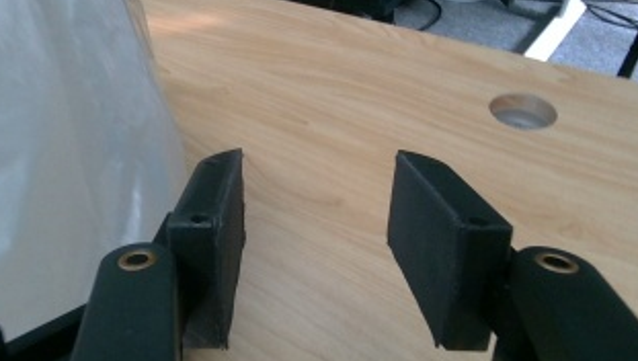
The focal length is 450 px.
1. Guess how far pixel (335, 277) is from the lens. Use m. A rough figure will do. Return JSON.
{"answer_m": 0.27}
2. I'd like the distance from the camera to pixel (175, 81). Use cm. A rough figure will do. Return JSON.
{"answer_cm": 44}
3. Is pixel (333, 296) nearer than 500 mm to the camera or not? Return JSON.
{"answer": true}
